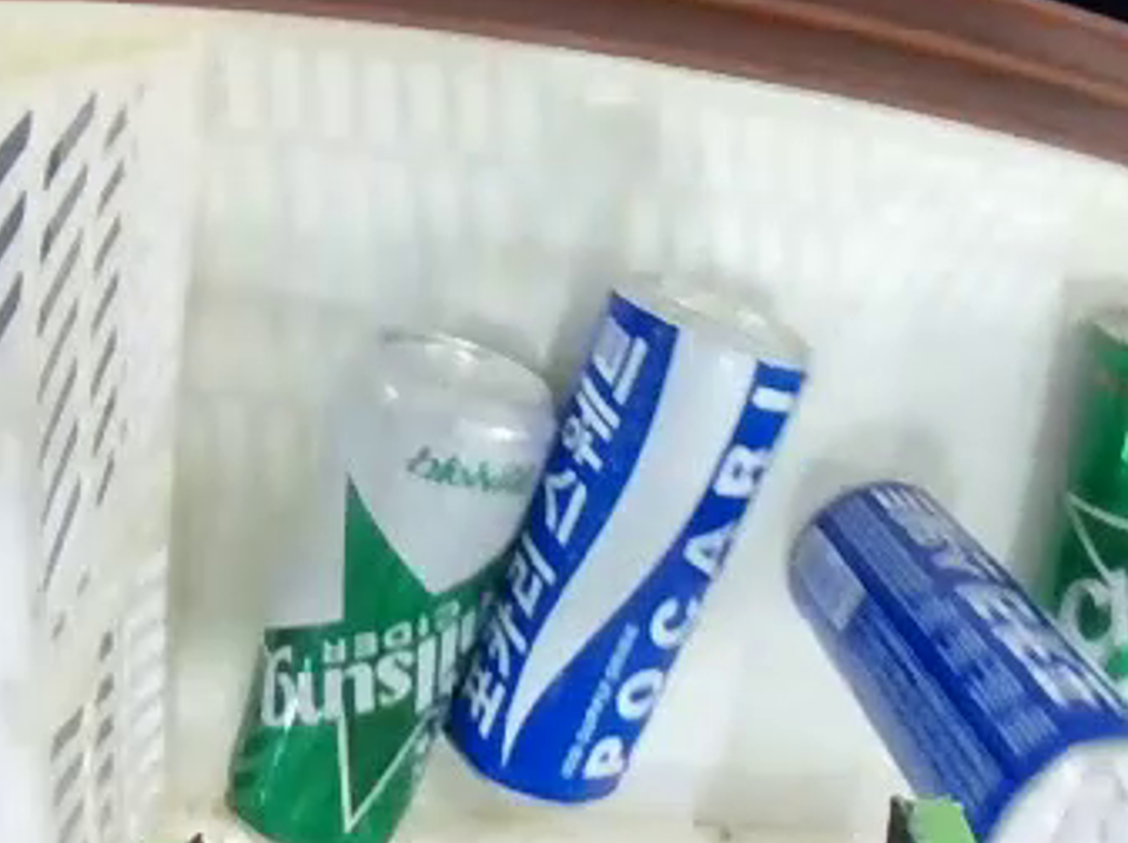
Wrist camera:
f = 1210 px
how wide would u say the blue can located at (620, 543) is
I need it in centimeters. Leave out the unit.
4.7
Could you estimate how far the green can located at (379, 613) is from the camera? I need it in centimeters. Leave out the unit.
30.5
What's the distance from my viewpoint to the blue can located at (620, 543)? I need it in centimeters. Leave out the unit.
27.4
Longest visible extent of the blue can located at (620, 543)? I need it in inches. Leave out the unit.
5.2
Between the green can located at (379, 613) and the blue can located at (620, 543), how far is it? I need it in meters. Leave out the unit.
0.067
